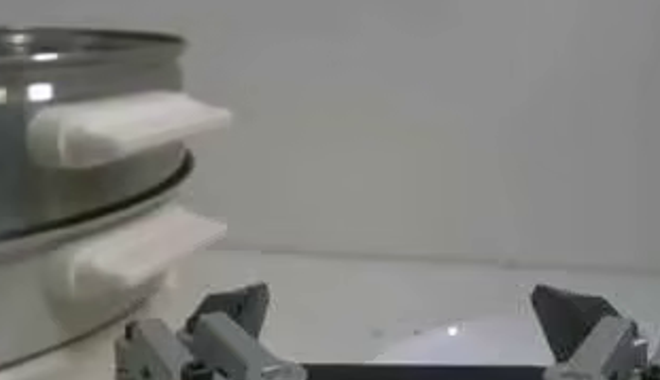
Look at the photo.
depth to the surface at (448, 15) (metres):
0.600
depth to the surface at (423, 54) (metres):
0.613
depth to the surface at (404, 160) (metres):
0.649
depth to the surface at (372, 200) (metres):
0.667
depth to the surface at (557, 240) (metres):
0.647
